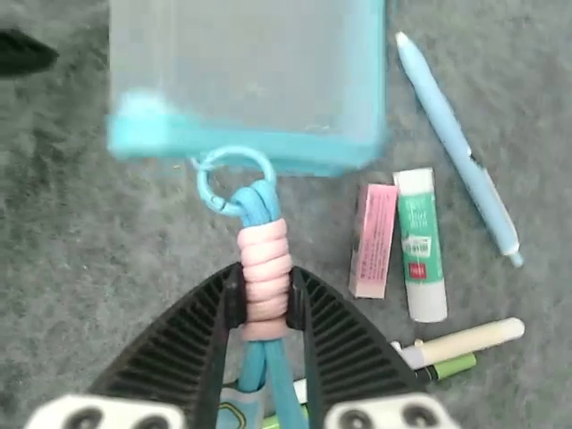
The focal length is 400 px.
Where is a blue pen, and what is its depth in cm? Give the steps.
Pixel: (460, 147)
Opposite edges: (397, 34), (522, 263)
Size in pixels = sqrt((522 - 397)^2 + (263 - 34)^2) = 261 px
Physical size: about 14.9 cm
Depth = focal length * physical size / size in pixels = 400 * 14.9 / 261 = 22.8 cm
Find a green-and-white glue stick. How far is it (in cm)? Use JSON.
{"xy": [420, 244], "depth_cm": 21.0}
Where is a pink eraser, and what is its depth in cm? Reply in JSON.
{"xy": [374, 239], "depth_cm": 20.7}
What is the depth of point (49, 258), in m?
0.196
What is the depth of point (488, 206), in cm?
22.3
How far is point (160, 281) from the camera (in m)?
0.205
